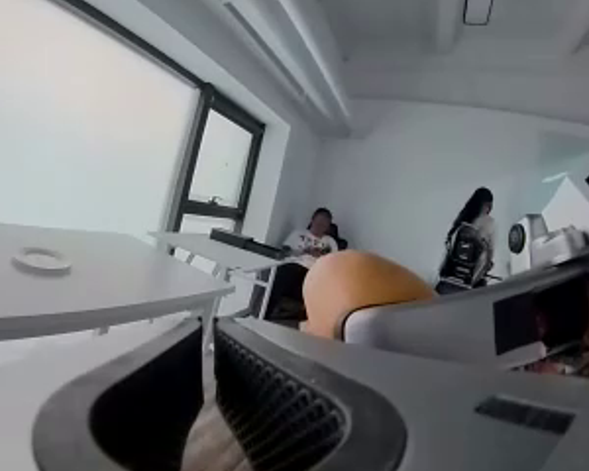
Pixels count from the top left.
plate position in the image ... [42, 260]
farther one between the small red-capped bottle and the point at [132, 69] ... Small red-capped bottle not visible
